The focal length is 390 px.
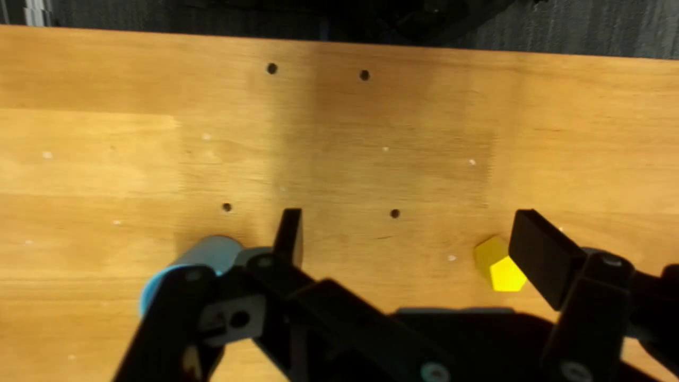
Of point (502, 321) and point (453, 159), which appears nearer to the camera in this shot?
point (502, 321)

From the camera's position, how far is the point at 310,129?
366mm

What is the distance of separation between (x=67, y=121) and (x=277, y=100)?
19.3 cm

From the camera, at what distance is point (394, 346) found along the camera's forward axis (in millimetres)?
73

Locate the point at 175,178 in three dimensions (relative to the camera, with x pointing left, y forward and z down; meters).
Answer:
(0.157, 0.372, -0.014)

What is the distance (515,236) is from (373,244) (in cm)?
24.3

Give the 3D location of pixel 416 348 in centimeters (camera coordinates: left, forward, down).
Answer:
(-1.4, 7.3, 2.9)

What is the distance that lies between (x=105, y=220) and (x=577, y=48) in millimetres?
1298

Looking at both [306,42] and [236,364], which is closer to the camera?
[306,42]

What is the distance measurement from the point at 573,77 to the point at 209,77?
13.24 inches

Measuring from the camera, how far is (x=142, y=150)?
0.365 m

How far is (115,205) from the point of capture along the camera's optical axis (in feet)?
1.239

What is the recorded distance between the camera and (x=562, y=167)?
38.5cm

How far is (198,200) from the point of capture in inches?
14.87

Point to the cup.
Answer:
(215, 253)

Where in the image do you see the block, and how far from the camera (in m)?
[507, 275], 0.374 m

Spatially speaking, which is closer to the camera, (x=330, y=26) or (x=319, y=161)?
(x=319, y=161)

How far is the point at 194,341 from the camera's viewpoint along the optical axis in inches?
3.32

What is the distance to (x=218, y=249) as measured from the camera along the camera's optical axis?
0.350 metres
